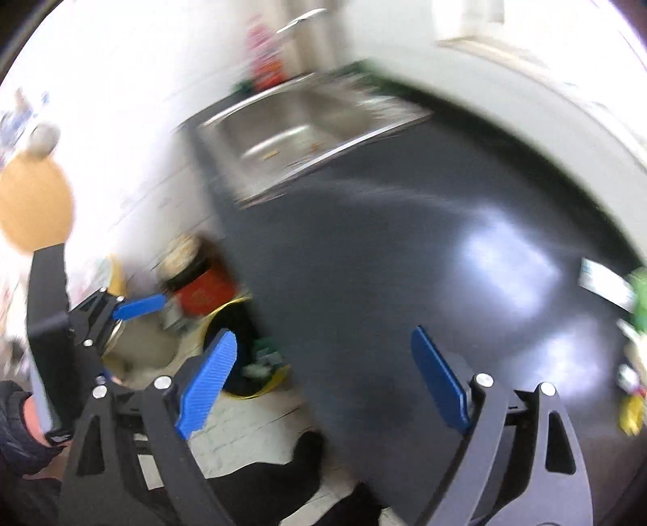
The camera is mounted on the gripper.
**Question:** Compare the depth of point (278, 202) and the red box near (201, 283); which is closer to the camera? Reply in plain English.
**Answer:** Of point (278, 202) and the red box near (201, 283), the camera is closer to point (278, 202).

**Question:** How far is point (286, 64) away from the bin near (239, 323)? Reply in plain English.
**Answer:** Straight-line distance, point (286, 64) to the bin near (239, 323): 0.850 metres.

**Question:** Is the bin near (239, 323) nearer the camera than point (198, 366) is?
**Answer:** No.

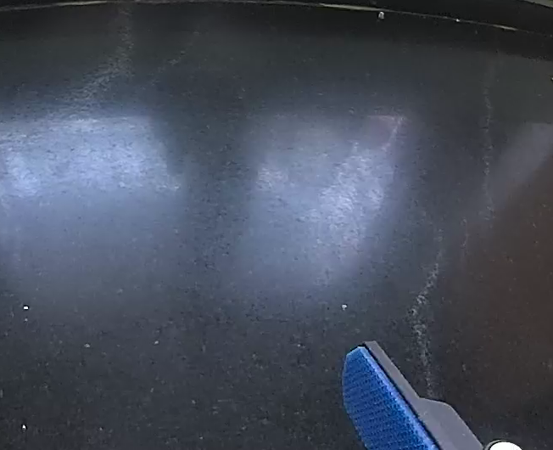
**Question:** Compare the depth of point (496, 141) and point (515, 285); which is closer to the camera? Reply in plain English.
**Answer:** Of point (496, 141) and point (515, 285), the camera is closer to point (515, 285).

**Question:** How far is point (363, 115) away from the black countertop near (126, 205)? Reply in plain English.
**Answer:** Straight-line distance, point (363, 115) to the black countertop near (126, 205): 0.192 metres.

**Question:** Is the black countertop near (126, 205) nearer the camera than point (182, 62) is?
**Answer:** Yes.

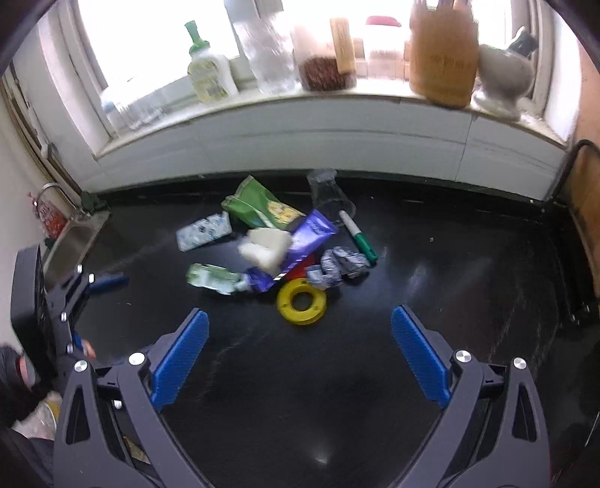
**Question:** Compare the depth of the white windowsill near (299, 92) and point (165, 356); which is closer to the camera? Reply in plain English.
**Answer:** Of the white windowsill near (299, 92) and point (165, 356), the camera is closer to point (165, 356).

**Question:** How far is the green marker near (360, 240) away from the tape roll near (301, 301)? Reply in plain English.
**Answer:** Straight-line distance, the green marker near (360, 240) to the tape roll near (301, 301): 0.115 metres.

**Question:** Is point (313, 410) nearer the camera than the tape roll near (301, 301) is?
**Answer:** Yes.

